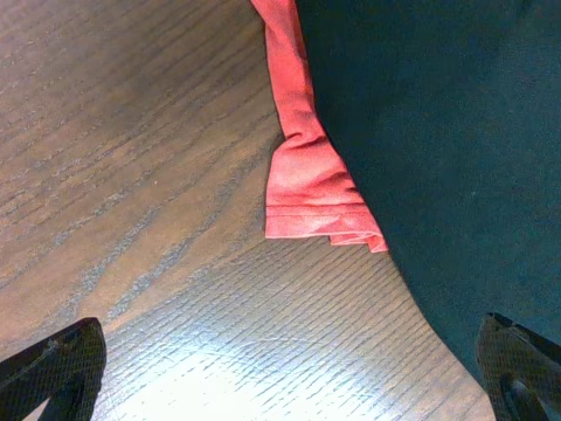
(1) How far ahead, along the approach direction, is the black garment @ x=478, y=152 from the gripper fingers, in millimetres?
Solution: 161 millimetres
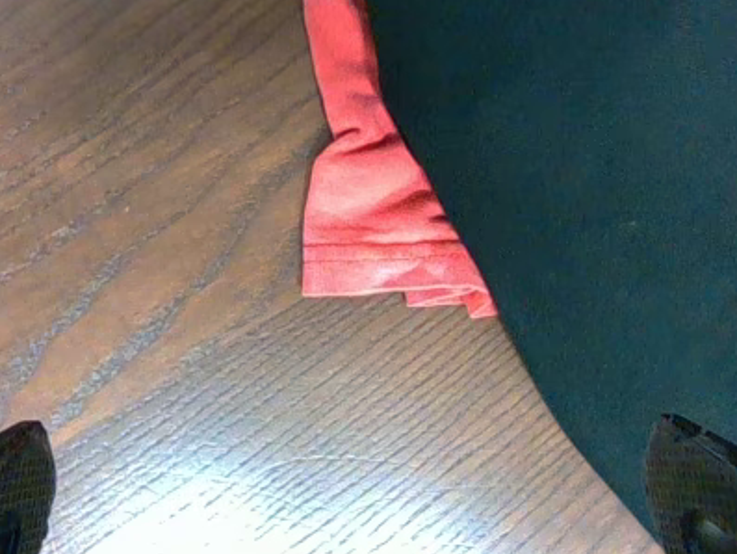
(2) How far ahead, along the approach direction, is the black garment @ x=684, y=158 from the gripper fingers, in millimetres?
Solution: 164 millimetres
